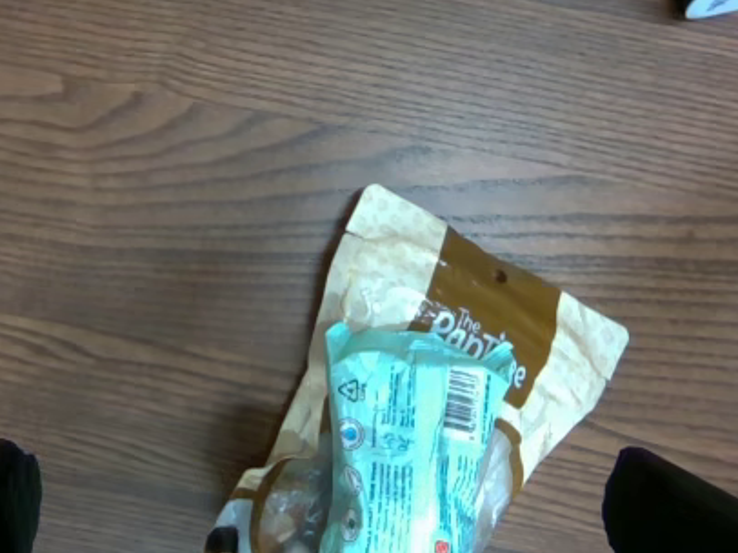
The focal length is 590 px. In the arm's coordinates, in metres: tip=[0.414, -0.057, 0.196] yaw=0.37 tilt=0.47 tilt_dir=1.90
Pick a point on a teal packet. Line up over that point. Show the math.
Teal packet: pixel (415, 393)
Spot straight below the gripper: (301, 340)
Gap right in the picture ≈ 0.047 m
Gap up in the picture ≈ -0.015 m
Picture right, in the arm's axes = (cos(yaw), sin(yaw)) = (cos(0.37), sin(0.37)) = (0.932, 0.362)
Picture up, in the arm's axes = (-sin(yaw), cos(yaw)) = (-0.362, 0.932)
Move = gap right × picture right + gap up × picture up = 0.047 × (0.932, 0.362) + (-0.015) × (-0.362, 0.932) = (0.049, 0.003) m
Target = tip + move = (0.414, -0.057) + (0.049, 0.003) = (0.463, -0.054) m
Length of the move = √(0.049² + 0.003²) = 0.049 m
Lined up before the move (within 0.02 m)? 0.049 ≥ 0.02, so no
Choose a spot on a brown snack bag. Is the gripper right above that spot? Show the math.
Brown snack bag: pixel (415, 281)
Spot straight below the gripper: (301, 340)
Gap right in the picture ≈ 0.050 m
Gap up in the picture ≈ 0.031 m
Picture right, in the arm's axes = (cos(yaw), sin(yaw)) = (cos(0.37), sin(0.37)) = (0.932, 0.362)
Picture up, in the arm's axes = (-sin(yaw), cos(yaw)) = (-0.362, 0.932)
Move = gap right × picture right + gap up × picture up = 0.050 × (0.932, 0.362) + 0.031 × (-0.362, 0.932) = (0.035, 0.047) m
Target = tip + move = (0.414, -0.057) + (0.035, 0.047) = (0.449, -0.010) m
Length of the move = √(0.035² + 0.047²) = 0.059 m
Lined up (within 0.02 m)? 0.059 ≥ 0.02, so no
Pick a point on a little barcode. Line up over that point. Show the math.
Little barcode: pixel (464, 386)
Spot straight below the gripper: (301, 340)
Gap right in the picture ≈ 0.067 m
Gap up in the picture ≈ -0.012 m
Picture right, in the arm's axes = (cos(yaw), sin(yaw)) = (cos(0.37), sin(0.37)) = (0.932, 0.362)
Picture up, in the arm's axes = (-sin(yaw), cos(yaw)) = (-0.362, 0.932)
Move = gap right × picture right + gap up × picture up = 0.067 × (0.932, 0.362) + (-0.012) × (-0.362, 0.932) = (0.067, 0.013) m
Target = tip + move = (0.414, -0.057) + (0.067, 0.013) = (0.481, -0.044) m
Length of the move = √(0.067² + 0.013²) = 0.068 m
Lined up before the move (within 0.02 m)? 0.068 ≥ 0.02, so no
